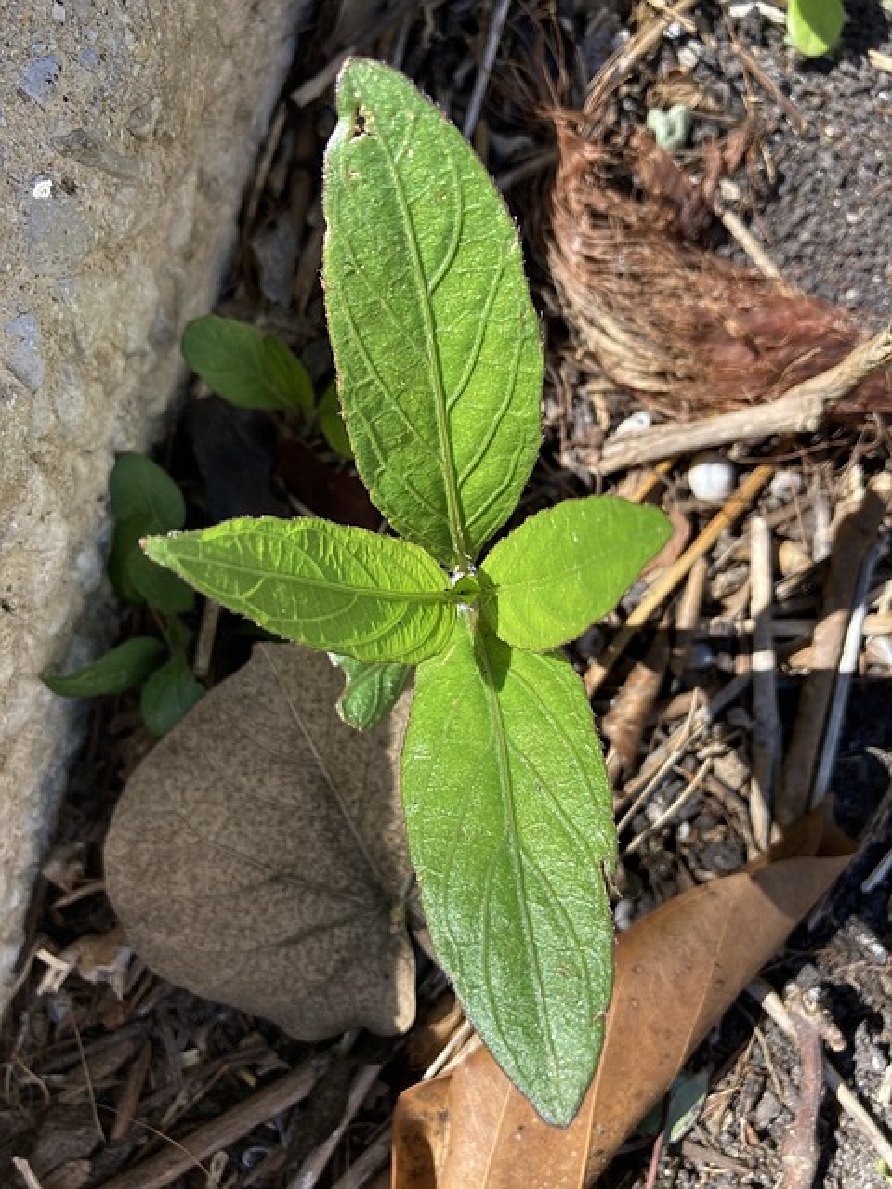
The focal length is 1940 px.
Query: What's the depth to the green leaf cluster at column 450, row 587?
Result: Roughly 0.263 m.
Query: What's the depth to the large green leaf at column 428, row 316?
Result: Roughly 0.249 m.
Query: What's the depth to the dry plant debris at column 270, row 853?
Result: Roughly 0.298 m.
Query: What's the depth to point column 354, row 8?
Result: Roughly 0.315 m.
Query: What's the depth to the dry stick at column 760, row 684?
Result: Roughly 0.305 m.
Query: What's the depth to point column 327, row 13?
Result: Roughly 0.318 m.
